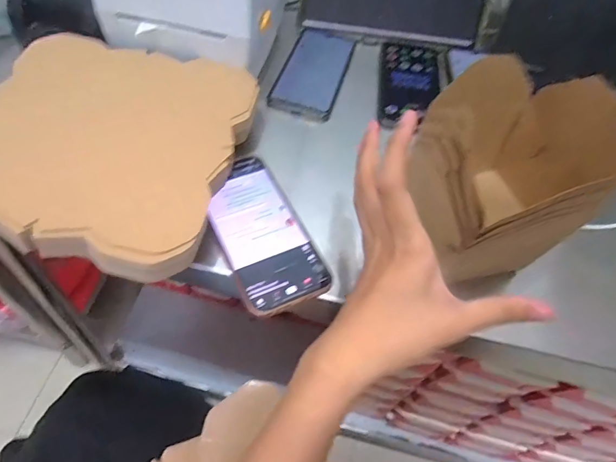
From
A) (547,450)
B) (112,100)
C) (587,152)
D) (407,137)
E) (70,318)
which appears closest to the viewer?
(407,137)

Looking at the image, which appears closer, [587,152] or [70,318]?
[587,152]

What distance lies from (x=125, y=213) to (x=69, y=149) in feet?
0.324

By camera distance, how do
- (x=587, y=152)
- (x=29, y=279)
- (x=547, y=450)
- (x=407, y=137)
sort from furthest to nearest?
1. (x=547, y=450)
2. (x=29, y=279)
3. (x=587, y=152)
4. (x=407, y=137)

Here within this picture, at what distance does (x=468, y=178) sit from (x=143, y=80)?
1.129ft

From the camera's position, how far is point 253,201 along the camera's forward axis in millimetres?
391

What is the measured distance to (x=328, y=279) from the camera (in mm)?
351

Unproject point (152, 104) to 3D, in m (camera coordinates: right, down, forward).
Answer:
(-0.164, -0.133, 0.422)

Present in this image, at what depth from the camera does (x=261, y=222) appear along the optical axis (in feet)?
1.246

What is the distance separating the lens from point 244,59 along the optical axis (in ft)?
1.414

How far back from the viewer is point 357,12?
0.607 m

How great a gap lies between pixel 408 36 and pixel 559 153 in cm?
35.7

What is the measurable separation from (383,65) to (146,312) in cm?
73.4

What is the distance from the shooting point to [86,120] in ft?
1.293

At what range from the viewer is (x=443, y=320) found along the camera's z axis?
10.06 inches

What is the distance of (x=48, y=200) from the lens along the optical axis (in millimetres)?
325

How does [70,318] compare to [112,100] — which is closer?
[112,100]

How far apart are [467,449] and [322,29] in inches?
33.30

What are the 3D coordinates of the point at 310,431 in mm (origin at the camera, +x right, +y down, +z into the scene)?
(1, 121, 251)

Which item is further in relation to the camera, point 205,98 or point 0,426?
point 0,426

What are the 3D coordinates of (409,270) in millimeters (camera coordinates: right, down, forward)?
(61, 24, 260)

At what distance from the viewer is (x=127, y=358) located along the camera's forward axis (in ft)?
2.978

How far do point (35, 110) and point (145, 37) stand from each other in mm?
133
